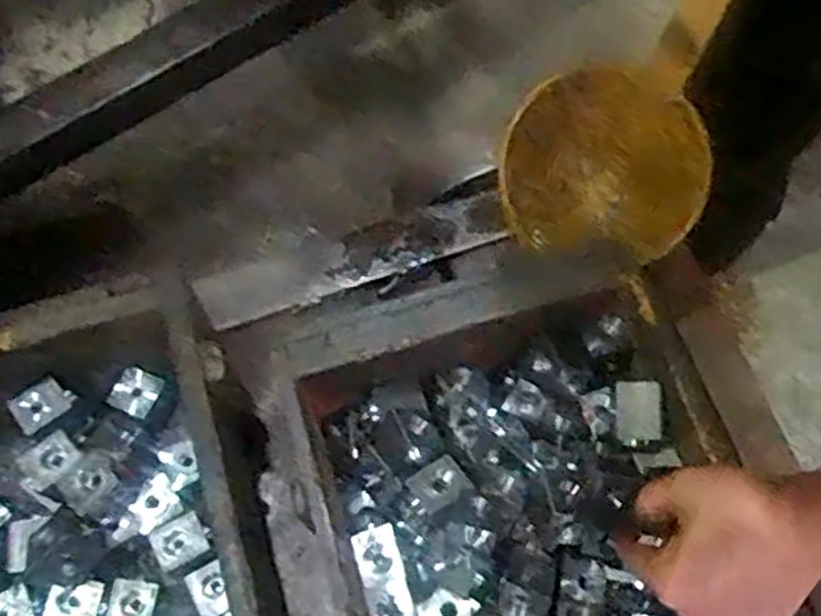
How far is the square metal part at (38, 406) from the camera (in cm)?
55.0
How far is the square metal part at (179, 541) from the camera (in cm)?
55.0
